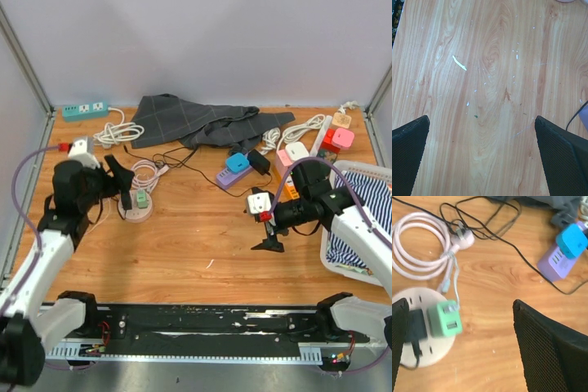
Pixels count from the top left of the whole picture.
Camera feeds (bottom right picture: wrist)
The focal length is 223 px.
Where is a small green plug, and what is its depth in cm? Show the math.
Pixel: (444, 319)
Opposite edges: (441, 301), (447, 337)
Size in pixels = √((447 - 441)² + (337 - 301)²) = 36 px
Actual size ≈ 4.0 cm
Distance = focal length × actual size / size in pixels = 223 × 4.0 / 36 = 24.8 cm
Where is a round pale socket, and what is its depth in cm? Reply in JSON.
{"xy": [430, 348], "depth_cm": 28.1}
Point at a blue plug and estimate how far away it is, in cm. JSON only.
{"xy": [571, 240], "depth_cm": 42.3}
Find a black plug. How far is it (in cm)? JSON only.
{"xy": [416, 326], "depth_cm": 23.3}
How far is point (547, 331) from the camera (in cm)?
8.9
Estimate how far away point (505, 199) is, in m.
0.41
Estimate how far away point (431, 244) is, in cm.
35.4
